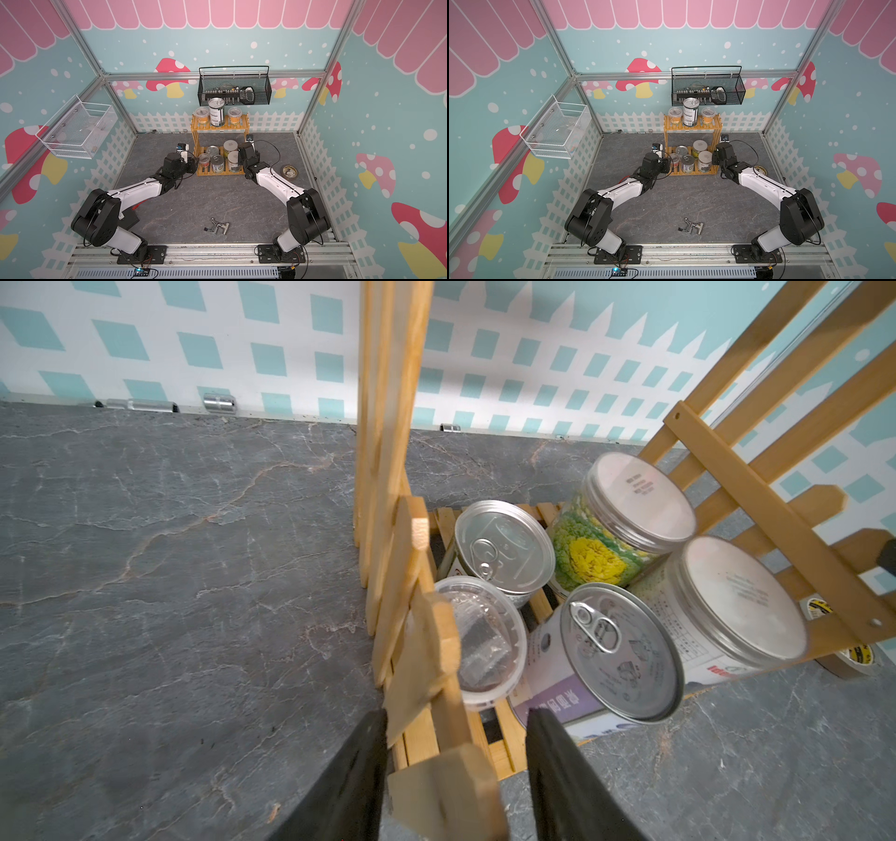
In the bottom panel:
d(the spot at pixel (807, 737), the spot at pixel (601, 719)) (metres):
0.317
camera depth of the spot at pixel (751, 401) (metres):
0.240
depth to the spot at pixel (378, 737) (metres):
0.085
